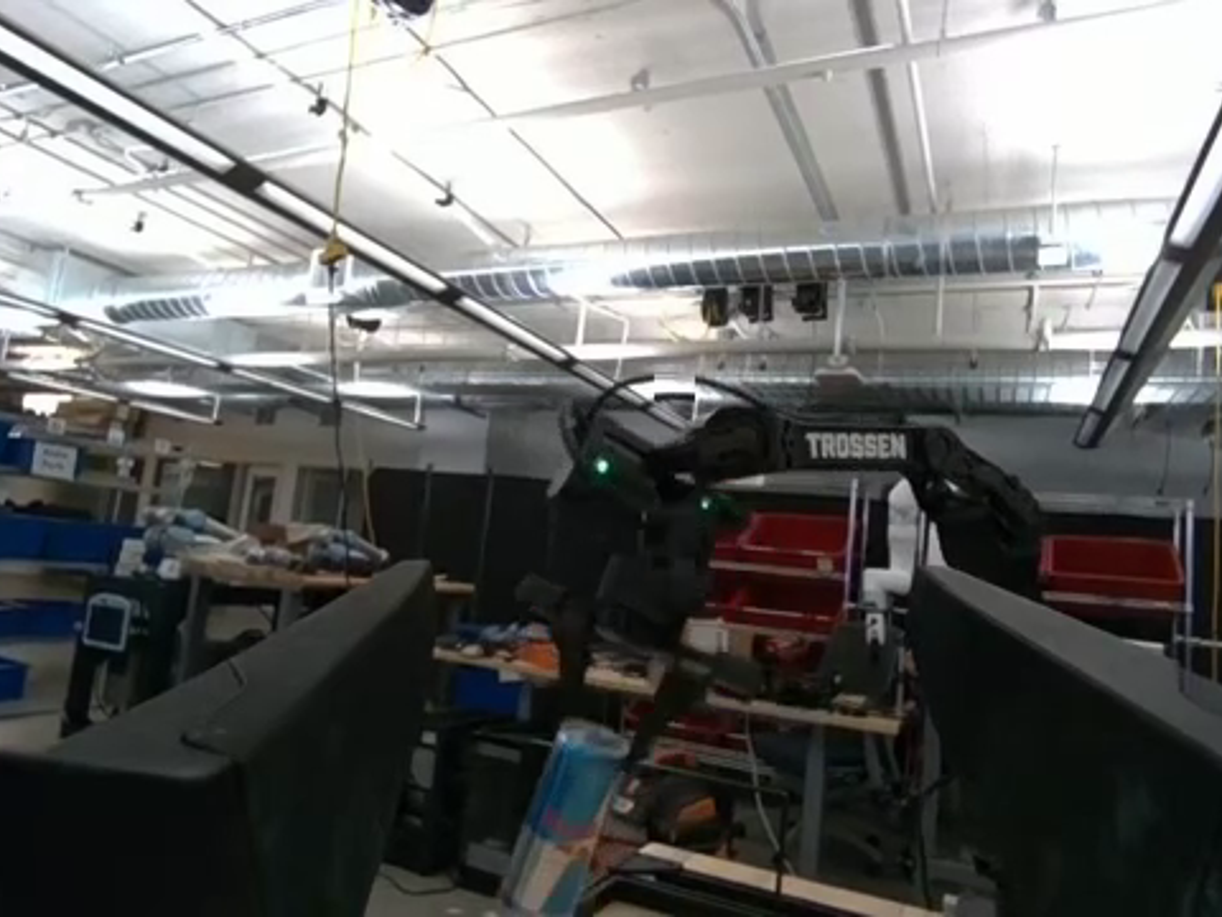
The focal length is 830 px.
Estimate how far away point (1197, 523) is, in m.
3.471
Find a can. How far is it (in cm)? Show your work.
Pixel: (548, 877)
Edge pixels: (530, 812), (598, 833)
Span in the image = √((598 - 530)² + (833 - 812)²) = 71 px
Physical span ≈ 4.7 cm
Depth = focal length × physical span / span in the image = 830 × 4.7 / 71 = 54.9 cm
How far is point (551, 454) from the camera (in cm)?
530.5
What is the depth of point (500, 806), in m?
3.087
